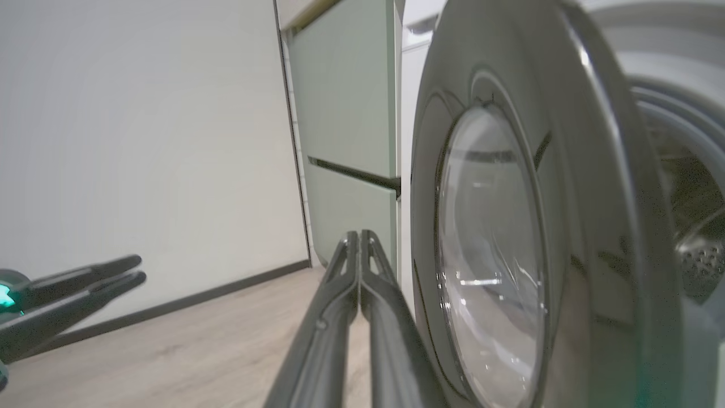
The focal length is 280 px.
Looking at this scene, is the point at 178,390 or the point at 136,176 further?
the point at 136,176

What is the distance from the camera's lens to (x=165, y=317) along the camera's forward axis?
100.7 centimetres

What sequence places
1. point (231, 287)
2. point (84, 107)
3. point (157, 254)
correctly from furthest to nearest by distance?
point (231, 287) > point (157, 254) > point (84, 107)

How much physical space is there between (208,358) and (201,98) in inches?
32.92

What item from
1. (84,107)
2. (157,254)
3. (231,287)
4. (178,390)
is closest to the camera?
(178,390)

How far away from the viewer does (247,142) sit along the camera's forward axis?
3.407 feet

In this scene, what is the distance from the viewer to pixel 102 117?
2.728 feet

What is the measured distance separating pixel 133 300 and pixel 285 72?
39.22 inches

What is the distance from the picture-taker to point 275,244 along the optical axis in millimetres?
1160

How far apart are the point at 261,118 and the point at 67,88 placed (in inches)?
22.22

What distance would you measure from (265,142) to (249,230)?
35.1cm

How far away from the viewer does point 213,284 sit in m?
1.07

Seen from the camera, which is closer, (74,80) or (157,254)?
(74,80)

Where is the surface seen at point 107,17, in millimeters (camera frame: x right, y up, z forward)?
(-753, 555, 782)

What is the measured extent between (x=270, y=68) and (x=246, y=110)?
0.18 m

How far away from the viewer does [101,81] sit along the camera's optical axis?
0.81m

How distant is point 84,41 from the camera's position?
76.8cm

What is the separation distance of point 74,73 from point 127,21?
22.2 centimetres

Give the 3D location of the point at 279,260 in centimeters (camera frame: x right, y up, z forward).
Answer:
(-34.4, -24.6, 118.3)

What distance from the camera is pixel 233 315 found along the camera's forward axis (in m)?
1.01

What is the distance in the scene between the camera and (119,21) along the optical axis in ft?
2.62

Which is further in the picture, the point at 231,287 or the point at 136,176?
the point at 231,287

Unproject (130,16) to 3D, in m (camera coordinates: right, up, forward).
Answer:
(-0.700, 0.572, 0.806)
